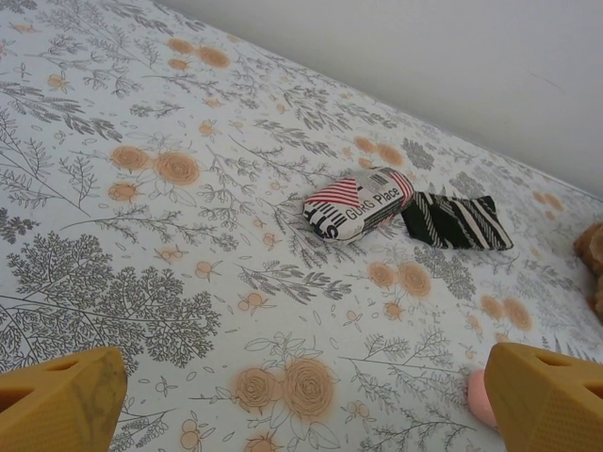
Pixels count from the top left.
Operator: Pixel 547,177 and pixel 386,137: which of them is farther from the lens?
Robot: pixel 547,177
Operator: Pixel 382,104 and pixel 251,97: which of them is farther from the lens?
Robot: pixel 382,104
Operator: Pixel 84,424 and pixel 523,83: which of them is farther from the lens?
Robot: pixel 523,83
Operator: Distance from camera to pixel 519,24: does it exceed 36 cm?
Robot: yes
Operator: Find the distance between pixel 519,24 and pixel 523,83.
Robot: around 10.5 cm
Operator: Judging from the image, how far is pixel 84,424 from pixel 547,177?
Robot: around 83.0 cm
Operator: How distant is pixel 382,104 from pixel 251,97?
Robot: around 23.4 cm
